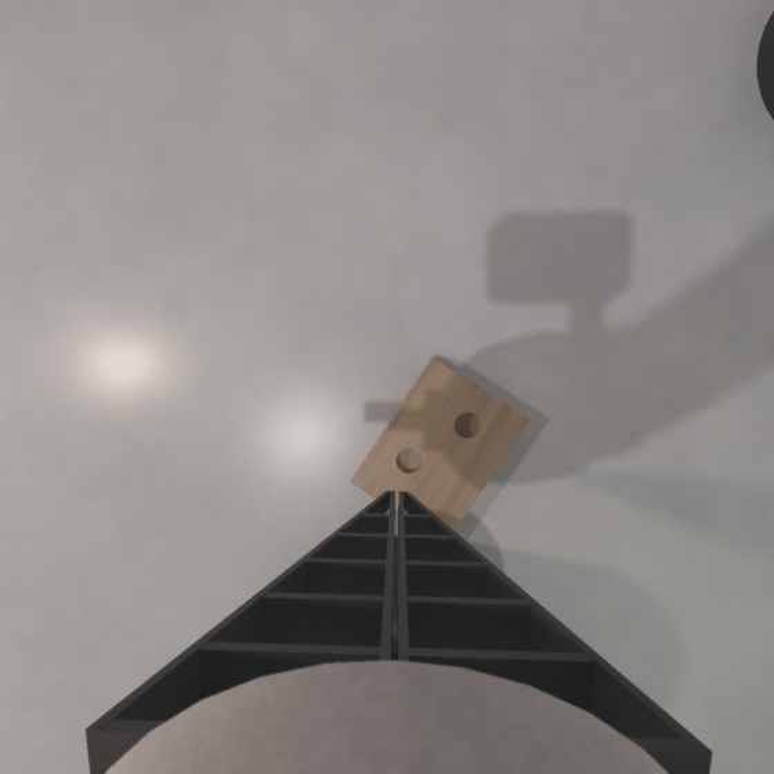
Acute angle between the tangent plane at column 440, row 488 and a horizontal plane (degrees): 0
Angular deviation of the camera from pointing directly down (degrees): 4
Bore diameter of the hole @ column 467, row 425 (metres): 0.013
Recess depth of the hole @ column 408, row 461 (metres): 0.006
